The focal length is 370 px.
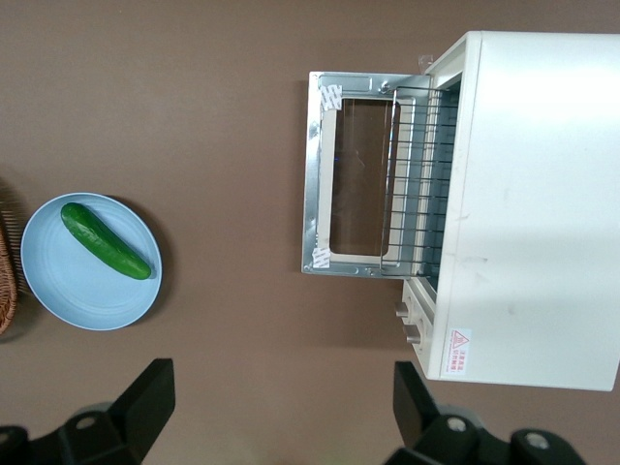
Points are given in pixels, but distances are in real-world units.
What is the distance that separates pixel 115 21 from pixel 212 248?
0.358 meters

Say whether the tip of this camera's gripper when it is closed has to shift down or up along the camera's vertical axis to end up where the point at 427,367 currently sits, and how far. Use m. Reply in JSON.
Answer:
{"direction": "down", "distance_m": 0.094}

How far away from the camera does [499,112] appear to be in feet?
1.130

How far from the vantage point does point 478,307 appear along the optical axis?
0.386 m

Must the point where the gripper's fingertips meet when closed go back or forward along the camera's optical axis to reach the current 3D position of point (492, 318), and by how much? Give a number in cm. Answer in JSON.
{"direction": "forward", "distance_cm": 23.3}

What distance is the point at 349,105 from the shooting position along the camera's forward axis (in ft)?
1.806

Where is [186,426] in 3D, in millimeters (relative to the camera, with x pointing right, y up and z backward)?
(-231, -350, -668)

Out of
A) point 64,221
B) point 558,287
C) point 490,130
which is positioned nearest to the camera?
point 490,130

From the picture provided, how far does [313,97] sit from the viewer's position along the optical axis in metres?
0.509

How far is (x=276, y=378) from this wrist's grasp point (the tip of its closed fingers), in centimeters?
53.0

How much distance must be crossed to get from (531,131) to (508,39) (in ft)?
0.279

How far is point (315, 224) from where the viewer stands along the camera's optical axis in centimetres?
55.4

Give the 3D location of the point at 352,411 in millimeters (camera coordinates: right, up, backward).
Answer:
(66, -314, -653)

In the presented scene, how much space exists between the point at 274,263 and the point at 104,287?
0.283 metres

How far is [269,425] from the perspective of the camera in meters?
0.663

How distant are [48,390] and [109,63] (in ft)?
1.874

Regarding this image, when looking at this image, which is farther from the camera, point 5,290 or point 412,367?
point 5,290

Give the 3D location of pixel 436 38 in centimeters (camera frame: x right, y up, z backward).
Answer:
(17.4, 27.8, -52.8)

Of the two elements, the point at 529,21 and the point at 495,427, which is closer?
the point at 529,21

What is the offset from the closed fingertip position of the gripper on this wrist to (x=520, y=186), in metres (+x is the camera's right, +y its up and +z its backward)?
(0.209, 0.098, -0.202)

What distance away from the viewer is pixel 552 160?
35.0 centimetres

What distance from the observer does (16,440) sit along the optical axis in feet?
0.292

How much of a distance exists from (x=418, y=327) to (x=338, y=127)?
0.306 metres

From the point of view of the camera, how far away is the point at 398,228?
1.835 feet

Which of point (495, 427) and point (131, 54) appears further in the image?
point (495, 427)

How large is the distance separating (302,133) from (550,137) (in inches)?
12.85

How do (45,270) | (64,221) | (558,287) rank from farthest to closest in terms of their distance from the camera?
1. (45,270)
2. (64,221)
3. (558,287)
